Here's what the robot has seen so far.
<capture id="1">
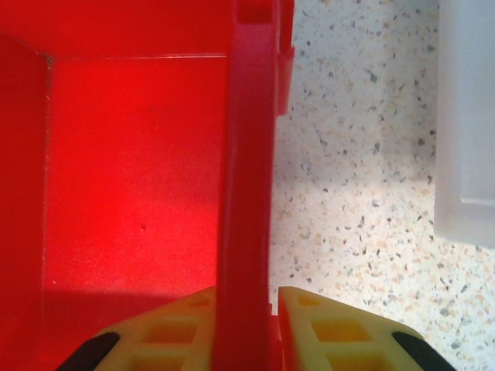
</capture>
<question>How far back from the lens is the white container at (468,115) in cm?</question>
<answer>about 10 cm</answer>
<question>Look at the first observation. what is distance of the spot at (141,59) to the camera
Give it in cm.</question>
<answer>about 13 cm</answer>
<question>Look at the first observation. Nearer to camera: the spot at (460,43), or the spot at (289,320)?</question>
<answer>the spot at (289,320)</answer>
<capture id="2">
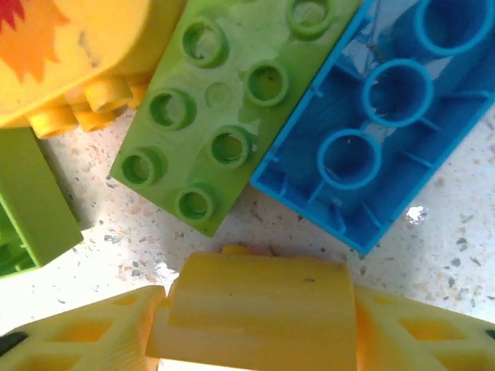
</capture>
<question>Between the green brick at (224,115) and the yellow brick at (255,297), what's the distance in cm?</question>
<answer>about 4 cm</answer>
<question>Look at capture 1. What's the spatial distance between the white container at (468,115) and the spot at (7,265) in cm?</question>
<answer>about 19 cm</answer>
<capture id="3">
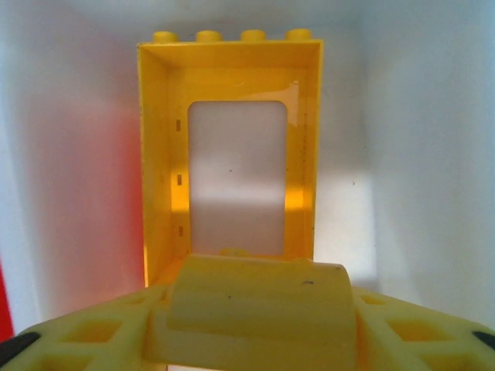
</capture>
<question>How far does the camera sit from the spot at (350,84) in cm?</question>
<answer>about 13 cm</answer>
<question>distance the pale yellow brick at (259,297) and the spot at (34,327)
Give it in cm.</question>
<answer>about 5 cm</answer>
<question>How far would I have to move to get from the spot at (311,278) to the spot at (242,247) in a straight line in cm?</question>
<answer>about 7 cm</answer>
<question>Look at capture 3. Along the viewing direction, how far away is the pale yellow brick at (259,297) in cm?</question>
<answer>about 7 cm</answer>
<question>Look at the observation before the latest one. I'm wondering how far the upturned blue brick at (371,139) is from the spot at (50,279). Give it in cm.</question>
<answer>about 12 cm</answer>
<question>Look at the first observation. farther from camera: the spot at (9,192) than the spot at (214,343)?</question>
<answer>yes</answer>
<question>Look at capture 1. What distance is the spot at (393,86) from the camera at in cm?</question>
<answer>about 14 cm</answer>
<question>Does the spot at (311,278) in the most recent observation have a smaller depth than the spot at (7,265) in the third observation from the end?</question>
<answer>yes</answer>
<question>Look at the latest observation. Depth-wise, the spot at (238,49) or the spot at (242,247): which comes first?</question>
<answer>the spot at (238,49)</answer>
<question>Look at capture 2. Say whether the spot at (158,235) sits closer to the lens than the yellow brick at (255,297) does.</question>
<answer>no</answer>
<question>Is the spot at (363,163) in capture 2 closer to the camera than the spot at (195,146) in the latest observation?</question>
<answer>yes</answer>
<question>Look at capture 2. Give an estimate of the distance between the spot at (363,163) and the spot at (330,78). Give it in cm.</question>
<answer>about 2 cm</answer>
